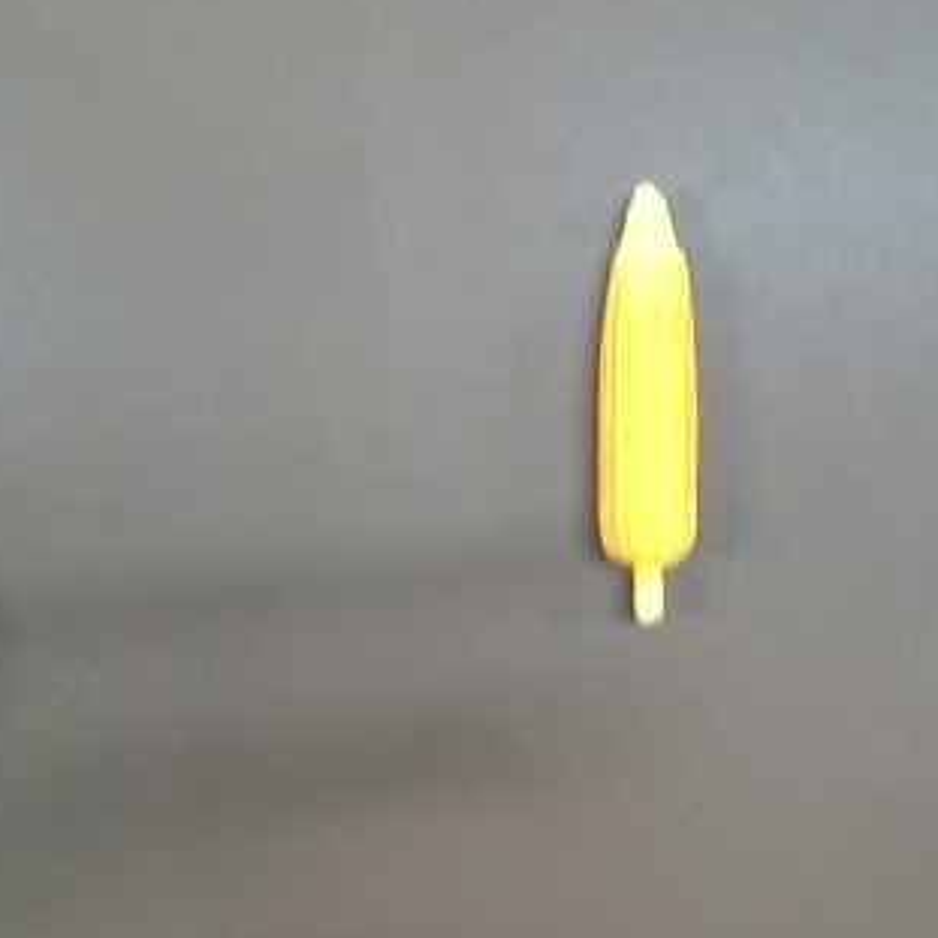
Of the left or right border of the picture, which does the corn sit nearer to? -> Right
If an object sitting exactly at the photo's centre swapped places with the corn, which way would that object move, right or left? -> Right
